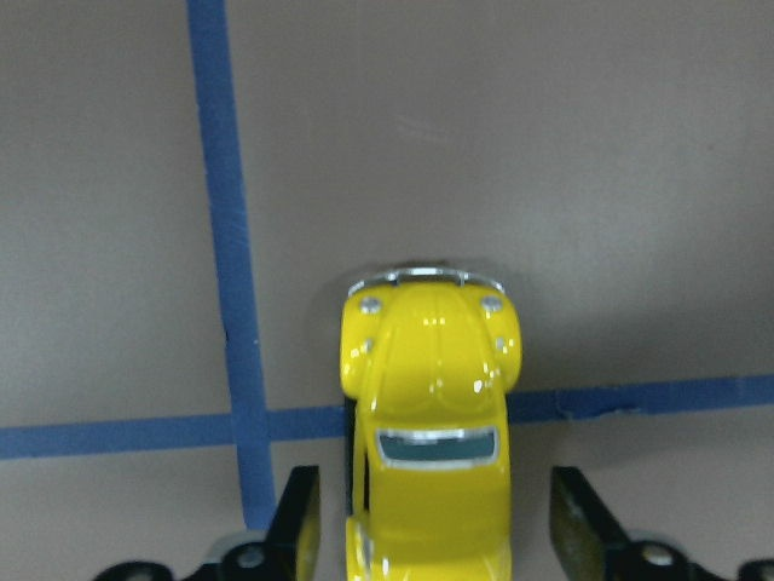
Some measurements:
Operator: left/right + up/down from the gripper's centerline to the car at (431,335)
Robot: 0.2 cm to the left, 4.8 cm up
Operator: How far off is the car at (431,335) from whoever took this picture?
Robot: 14.1 cm
